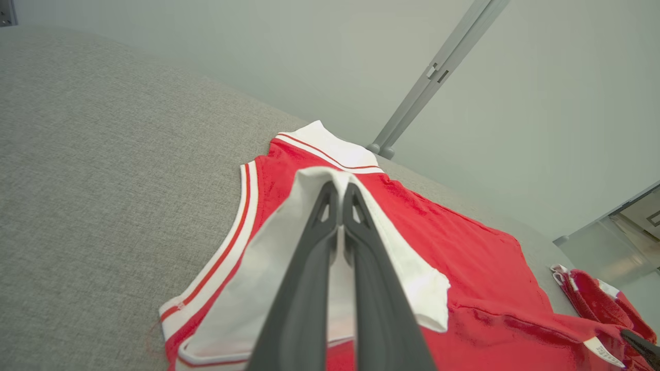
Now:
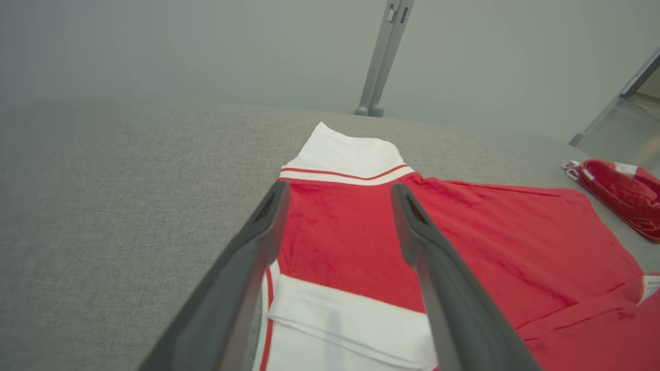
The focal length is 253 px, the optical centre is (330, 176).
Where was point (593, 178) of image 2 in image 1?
[577, 289]
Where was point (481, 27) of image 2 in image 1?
[507, 111]
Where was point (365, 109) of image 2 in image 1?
[377, 147]
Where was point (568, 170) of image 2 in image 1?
[555, 273]
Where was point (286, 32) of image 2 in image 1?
[331, 52]
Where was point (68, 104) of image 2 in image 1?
[98, 45]
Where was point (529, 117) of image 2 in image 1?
[523, 206]
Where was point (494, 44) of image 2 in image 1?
[514, 130]
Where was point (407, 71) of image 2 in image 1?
[427, 127]
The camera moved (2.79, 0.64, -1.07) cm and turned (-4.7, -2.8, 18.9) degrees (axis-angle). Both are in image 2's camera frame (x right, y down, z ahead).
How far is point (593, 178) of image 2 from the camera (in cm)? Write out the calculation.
In image 1: (577, 289)
Lens distortion: too large to triangulate
Depth by eye ≈ 36.7 cm
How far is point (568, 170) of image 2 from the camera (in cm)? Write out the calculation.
In image 1: (555, 273)
Lens distortion: too large to triangulate
Depth by eye ≈ 40.8 cm
